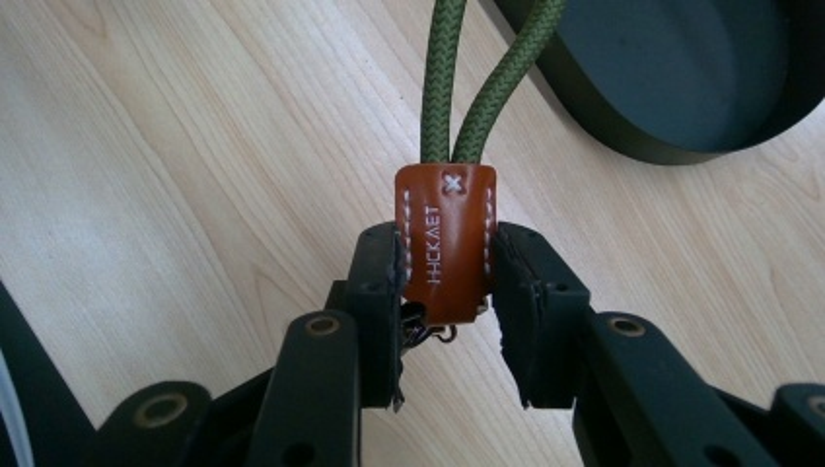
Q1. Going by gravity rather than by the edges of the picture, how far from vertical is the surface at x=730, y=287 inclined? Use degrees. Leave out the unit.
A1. 90

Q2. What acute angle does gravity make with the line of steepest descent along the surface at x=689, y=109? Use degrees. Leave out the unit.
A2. 89

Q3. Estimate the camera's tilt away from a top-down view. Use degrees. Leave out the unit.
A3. 7

